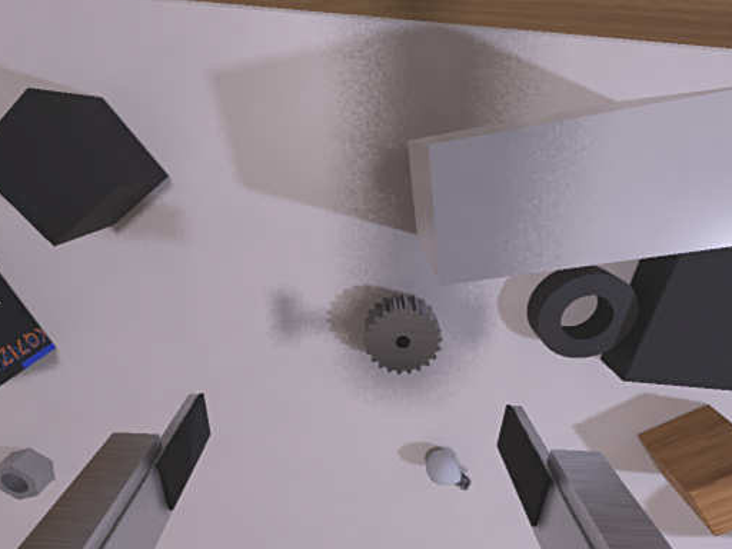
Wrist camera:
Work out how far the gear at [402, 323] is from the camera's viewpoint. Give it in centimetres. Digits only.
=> 24.5
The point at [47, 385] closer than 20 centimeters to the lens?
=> Nope
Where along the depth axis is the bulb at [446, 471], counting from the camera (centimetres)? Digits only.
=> 28.9
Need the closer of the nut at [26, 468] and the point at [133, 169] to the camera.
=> point at [133, 169]
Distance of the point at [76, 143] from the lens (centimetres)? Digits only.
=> 17.9
